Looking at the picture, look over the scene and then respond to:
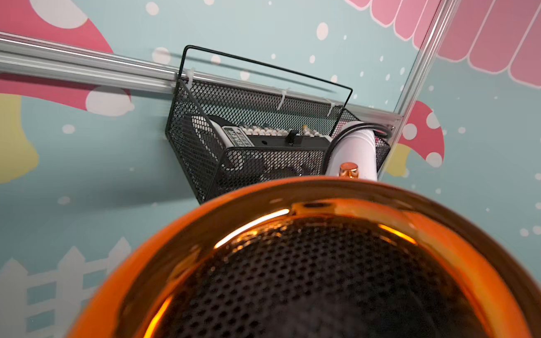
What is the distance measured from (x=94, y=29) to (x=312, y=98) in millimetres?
346

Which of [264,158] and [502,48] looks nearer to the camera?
[264,158]

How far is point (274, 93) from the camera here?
0.48 metres

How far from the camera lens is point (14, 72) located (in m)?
0.31

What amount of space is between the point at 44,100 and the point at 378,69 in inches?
25.52

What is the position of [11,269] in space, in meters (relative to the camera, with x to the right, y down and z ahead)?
(-0.326, 0.120, 0.429)

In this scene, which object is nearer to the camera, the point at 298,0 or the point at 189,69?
the point at 189,69

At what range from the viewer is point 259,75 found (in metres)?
0.50

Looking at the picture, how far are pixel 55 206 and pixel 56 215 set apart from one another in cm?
1.4

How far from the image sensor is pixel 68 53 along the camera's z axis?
32.4cm

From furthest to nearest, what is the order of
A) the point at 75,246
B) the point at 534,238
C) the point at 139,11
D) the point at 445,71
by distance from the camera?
the point at 445,71, the point at 534,238, the point at 75,246, the point at 139,11

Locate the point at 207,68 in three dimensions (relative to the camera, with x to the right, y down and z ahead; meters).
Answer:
(-0.092, -0.148, 0.448)

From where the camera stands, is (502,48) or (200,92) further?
(502,48)

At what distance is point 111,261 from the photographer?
50.7cm

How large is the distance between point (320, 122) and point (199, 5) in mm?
307

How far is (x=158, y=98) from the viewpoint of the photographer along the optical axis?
1.402ft

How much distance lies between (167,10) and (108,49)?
0.09 meters

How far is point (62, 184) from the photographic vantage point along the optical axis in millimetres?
414

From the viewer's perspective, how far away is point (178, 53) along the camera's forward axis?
417mm

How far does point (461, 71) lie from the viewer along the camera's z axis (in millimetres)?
676

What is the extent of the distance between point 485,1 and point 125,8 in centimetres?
81.2

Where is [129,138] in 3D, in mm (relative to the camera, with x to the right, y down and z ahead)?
(-193, -42, 433)

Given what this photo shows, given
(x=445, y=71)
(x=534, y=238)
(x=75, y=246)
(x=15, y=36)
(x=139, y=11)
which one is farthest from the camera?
(x=445, y=71)
